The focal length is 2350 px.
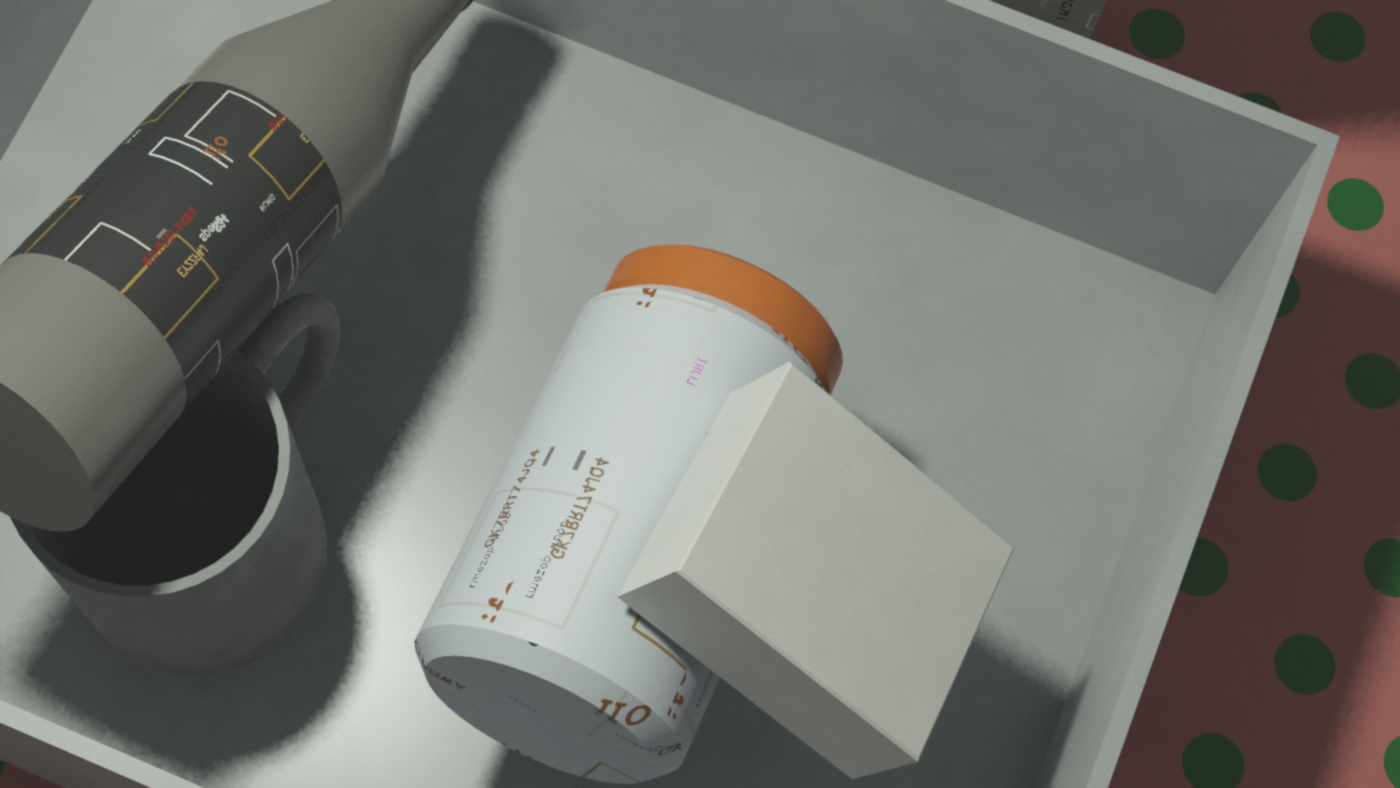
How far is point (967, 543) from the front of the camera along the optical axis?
63.8 cm

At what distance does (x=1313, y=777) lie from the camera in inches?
29.02

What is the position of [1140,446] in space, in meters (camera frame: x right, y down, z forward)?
(0.144, 0.017, 0.767)

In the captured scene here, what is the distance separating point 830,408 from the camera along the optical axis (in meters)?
0.626

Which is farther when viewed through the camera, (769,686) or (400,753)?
(400,753)

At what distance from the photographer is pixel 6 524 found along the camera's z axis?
0.742 metres

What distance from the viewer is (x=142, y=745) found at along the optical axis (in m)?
0.721

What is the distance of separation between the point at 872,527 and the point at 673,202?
201 millimetres

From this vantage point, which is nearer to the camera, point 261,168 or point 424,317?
point 261,168

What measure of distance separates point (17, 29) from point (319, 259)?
12.0 cm

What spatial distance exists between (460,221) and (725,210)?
0.290ft

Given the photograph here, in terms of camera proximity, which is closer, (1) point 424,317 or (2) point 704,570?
(2) point 704,570

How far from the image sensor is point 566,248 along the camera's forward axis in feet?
2.563

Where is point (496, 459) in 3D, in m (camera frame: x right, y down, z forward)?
(-0.065, 0.021, 0.756)

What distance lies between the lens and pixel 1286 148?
0.685 meters

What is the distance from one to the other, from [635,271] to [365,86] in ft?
0.305

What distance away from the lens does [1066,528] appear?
0.757 metres

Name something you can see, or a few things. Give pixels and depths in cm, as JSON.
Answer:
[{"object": "jar", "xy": [595, 510], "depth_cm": 62.9}]
